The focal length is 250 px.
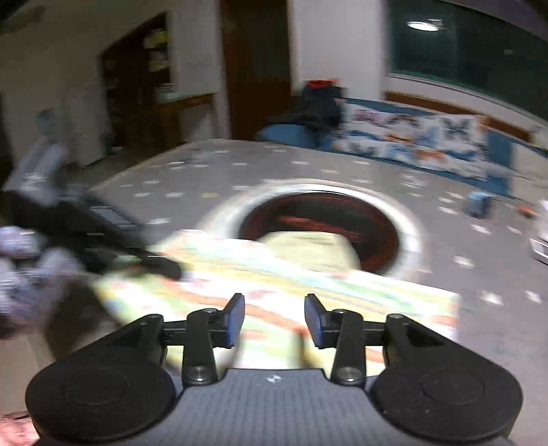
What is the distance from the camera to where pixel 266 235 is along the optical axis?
0.33 m

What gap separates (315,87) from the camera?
1.72 m

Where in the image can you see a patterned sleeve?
(24, 274)

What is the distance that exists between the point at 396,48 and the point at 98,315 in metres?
2.99

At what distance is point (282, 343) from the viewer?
0.583 ft

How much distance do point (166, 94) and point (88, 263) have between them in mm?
3200

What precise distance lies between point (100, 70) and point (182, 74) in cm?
245.0

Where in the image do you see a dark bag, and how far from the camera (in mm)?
(319, 103), 1624 mm

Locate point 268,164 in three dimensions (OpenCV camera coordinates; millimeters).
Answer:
(-13, -163, 551)

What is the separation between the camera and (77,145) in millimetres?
3260

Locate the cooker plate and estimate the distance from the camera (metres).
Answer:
(319, 223), 0.350 metres

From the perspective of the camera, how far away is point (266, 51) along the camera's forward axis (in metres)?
2.03

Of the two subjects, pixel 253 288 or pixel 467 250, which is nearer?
pixel 253 288

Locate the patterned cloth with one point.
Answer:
(307, 289)

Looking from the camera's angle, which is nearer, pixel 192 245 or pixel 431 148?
pixel 192 245

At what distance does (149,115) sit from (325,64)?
185.7cm

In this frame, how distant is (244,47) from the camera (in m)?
2.11

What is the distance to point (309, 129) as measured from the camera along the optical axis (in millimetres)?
1604

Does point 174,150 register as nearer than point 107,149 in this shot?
Yes

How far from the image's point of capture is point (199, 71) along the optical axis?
2.42 m

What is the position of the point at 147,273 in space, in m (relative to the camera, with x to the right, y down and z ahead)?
(-0.127, 0.036, 0.233)
